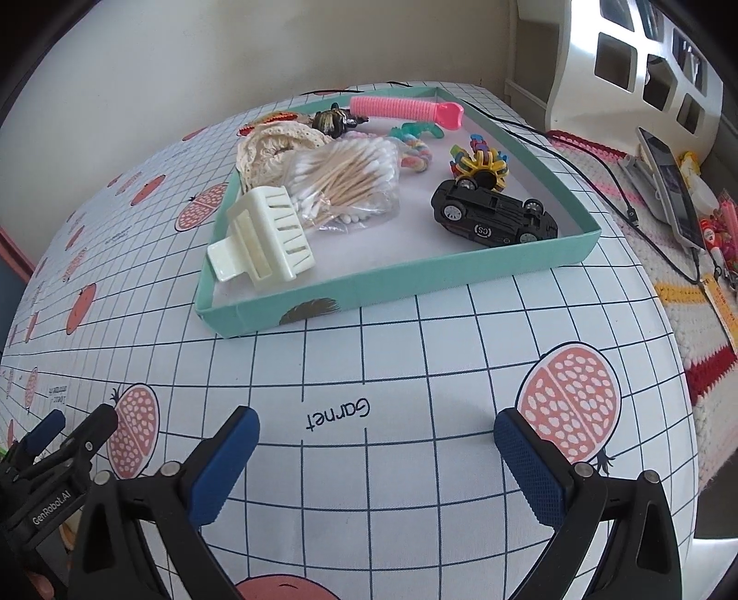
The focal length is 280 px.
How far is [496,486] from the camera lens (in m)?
0.099

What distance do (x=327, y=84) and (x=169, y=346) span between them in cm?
57.5

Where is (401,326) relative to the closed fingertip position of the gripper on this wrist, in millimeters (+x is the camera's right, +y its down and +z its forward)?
(12, -36, 12)

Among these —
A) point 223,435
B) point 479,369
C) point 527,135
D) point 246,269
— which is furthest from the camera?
point 527,135

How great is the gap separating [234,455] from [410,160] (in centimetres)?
21.2

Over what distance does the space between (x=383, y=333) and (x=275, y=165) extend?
0.153m

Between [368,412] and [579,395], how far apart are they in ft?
0.348

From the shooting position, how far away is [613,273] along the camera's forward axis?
143 millimetres

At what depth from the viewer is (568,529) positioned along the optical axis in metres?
0.041

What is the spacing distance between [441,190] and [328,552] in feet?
0.644

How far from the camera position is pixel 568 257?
13.7 cm

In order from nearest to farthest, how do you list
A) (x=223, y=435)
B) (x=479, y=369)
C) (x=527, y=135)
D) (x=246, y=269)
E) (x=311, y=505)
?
(x=223, y=435)
(x=311, y=505)
(x=479, y=369)
(x=246, y=269)
(x=527, y=135)

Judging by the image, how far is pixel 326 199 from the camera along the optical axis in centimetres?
15.6

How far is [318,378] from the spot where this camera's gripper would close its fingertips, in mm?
30

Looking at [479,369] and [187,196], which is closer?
[479,369]

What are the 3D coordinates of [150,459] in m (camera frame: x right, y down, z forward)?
(-0.134, 0.080, 0.115)

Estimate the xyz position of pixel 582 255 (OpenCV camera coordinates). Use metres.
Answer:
(0.128, -0.043, 0.136)

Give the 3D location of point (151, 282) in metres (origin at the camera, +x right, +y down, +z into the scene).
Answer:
(-0.190, -0.037, 0.185)

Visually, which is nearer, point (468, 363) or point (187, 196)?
point (468, 363)

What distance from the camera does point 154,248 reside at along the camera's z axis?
0.686ft

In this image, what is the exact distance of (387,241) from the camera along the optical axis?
16.6cm

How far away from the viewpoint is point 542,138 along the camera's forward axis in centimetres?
23.5

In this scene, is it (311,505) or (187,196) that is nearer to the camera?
(311,505)

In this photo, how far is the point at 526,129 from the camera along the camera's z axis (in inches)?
9.78

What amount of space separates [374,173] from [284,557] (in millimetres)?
212

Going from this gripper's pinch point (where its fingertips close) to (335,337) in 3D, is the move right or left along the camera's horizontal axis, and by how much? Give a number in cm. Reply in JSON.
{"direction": "left", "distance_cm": 2.1}

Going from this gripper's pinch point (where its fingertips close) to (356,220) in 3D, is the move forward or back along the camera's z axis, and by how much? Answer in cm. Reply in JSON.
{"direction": "forward", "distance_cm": 4.1}
